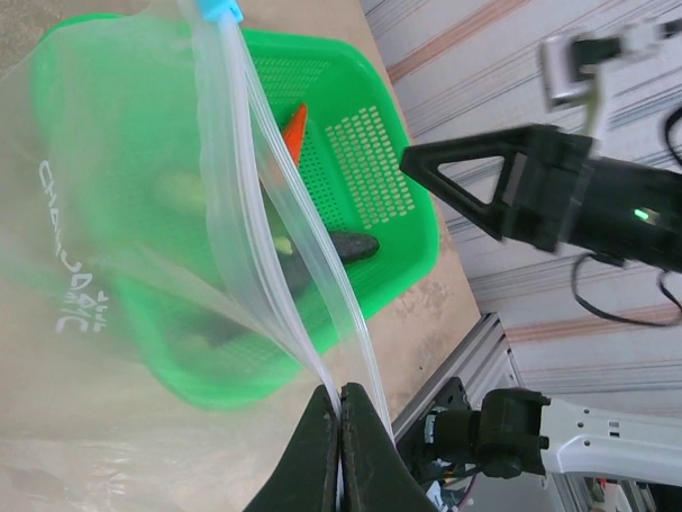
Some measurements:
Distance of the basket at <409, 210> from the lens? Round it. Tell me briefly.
Maybe 52 centimetres.
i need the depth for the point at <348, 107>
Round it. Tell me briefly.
52 centimetres.
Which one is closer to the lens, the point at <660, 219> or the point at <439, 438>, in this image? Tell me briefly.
the point at <660, 219>
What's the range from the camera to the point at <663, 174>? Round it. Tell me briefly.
Approximately 25 centimetres.
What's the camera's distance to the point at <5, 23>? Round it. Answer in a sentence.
The depth is 31 centimetres.
